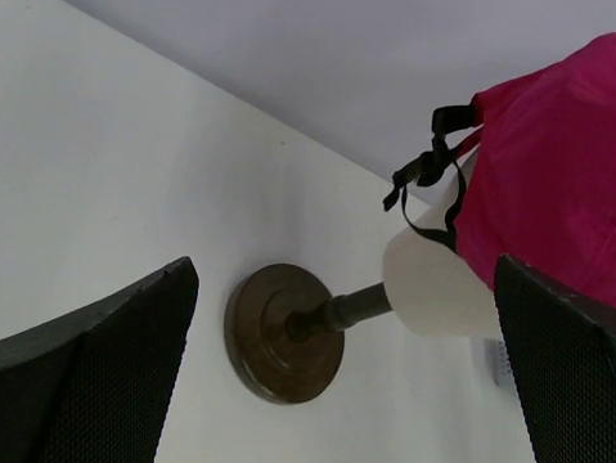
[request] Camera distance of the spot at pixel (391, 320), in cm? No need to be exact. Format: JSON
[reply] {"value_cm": 71}
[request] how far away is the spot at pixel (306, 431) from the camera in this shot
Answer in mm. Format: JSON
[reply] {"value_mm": 558}
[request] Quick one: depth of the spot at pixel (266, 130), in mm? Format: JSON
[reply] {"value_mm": 675}
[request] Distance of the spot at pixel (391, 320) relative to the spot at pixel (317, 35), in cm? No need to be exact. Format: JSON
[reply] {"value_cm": 39}
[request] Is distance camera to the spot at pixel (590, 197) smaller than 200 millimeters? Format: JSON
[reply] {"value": false}
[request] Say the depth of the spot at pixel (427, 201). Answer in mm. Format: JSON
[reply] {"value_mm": 867}
